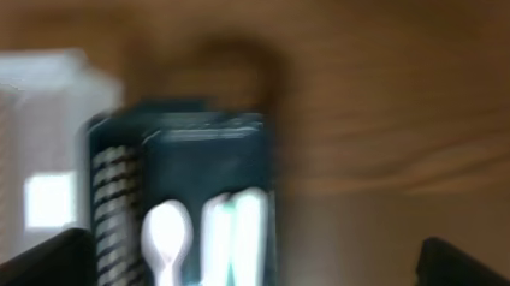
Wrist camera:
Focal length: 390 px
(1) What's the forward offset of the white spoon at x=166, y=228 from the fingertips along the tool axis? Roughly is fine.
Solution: 19 centimetres
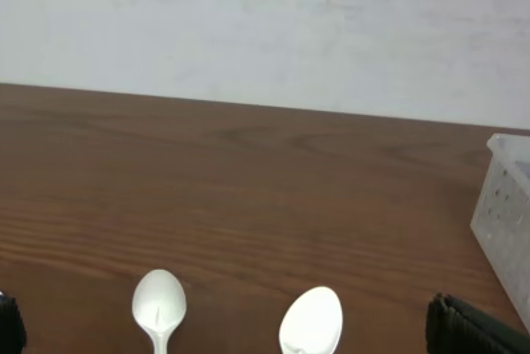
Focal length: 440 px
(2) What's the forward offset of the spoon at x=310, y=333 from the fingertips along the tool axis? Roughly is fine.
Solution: 13 centimetres
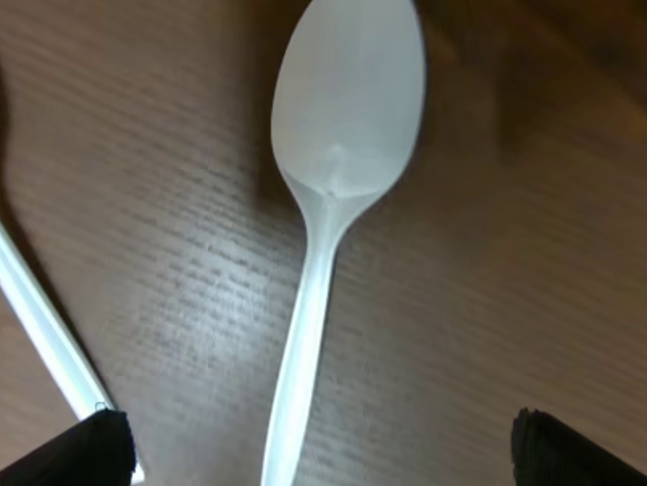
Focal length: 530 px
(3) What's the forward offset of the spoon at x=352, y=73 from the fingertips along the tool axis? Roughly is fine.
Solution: 7 centimetres
